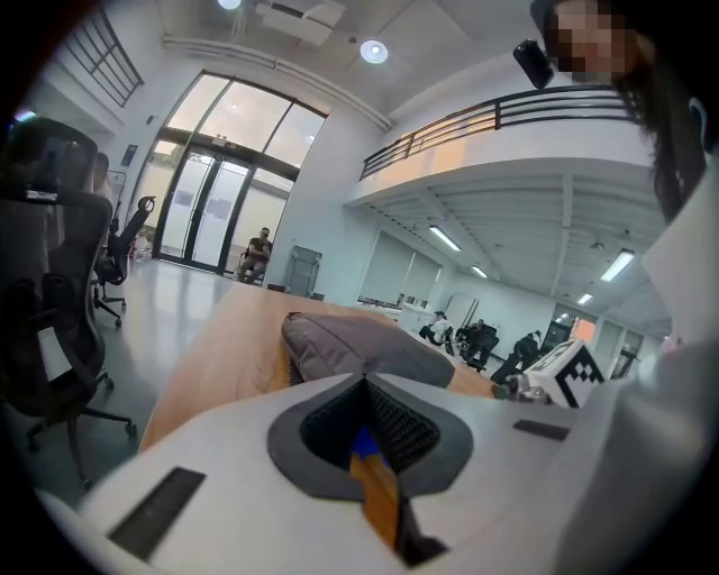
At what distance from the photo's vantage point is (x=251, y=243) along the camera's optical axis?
291.9 centimetres

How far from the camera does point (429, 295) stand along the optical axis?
601.4cm

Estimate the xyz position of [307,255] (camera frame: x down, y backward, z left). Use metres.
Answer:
(-0.733, -3.544, 1.184)

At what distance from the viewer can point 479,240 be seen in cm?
340.7

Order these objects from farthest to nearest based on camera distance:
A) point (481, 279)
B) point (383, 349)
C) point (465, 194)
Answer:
point (481, 279) > point (465, 194) > point (383, 349)

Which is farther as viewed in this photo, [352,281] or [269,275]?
[352,281]

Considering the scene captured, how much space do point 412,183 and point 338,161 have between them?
243.6 centimetres

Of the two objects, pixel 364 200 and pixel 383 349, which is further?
pixel 364 200

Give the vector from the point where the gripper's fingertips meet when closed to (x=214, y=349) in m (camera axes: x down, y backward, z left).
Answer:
(0.080, -0.180, 0.331)

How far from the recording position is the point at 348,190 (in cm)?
371.2

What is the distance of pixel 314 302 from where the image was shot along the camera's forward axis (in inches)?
37.01

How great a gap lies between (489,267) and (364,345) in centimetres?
582.2

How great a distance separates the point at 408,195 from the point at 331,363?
3.278 metres

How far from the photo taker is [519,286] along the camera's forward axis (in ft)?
14.329

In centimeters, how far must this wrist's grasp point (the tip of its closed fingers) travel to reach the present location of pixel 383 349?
17.0

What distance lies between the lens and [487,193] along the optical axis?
1.849m

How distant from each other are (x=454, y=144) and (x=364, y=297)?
3.853 m

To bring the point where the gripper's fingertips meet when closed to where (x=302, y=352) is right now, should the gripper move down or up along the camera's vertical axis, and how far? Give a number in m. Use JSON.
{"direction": "down", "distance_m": 0.064}

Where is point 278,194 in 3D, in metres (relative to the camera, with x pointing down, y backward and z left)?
(-2.110, -3.276, 1.868)

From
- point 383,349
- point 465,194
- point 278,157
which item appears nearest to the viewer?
point 383,349

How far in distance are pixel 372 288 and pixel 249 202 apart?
144.96 inches

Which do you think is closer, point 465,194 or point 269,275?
point 465,194

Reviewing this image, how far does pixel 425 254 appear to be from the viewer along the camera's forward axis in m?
5.349

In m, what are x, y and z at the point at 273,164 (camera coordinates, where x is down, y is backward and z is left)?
(-2.747, -2.986, 1.939)

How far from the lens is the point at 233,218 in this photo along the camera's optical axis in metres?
2.915

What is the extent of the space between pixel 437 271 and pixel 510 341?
11.488 feet

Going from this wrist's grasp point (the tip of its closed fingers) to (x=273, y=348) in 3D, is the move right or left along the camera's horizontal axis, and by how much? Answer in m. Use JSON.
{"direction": "left", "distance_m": 0.235}
